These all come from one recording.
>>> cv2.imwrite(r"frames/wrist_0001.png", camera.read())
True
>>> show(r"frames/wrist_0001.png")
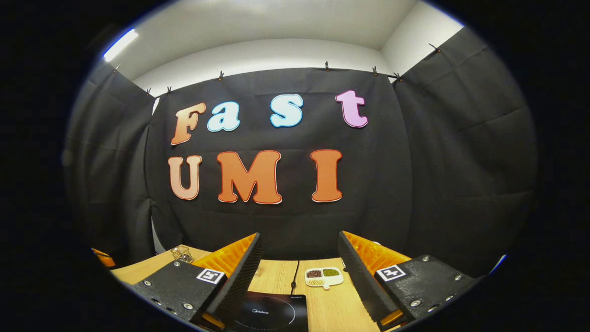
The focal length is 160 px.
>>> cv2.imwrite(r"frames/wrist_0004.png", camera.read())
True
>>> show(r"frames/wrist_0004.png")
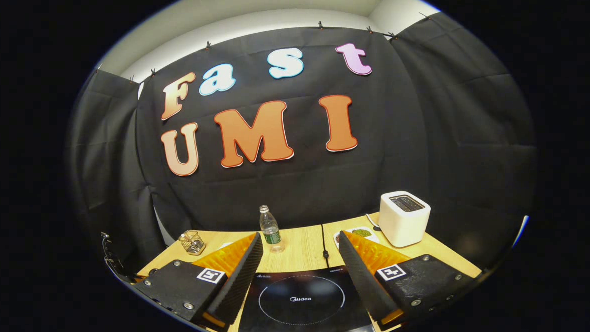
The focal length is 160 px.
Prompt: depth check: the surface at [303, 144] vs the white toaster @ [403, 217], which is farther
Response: The surface at [303, 144] is the more distant one.

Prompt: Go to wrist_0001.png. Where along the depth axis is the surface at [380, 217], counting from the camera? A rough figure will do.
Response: Somewhere near 30in.

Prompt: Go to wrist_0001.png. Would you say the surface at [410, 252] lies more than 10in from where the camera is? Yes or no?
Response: yes

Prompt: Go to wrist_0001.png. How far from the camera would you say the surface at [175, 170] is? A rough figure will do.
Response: The camera is 31in from the surface at [175, 170].

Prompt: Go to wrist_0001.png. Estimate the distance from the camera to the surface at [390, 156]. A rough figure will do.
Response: Close to 31in.

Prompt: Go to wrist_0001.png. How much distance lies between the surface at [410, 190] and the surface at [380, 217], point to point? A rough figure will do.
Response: I'd say 10in.

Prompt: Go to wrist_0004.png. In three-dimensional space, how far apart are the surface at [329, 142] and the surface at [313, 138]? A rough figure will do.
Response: 3in

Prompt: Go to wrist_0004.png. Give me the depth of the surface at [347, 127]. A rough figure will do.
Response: 27in.

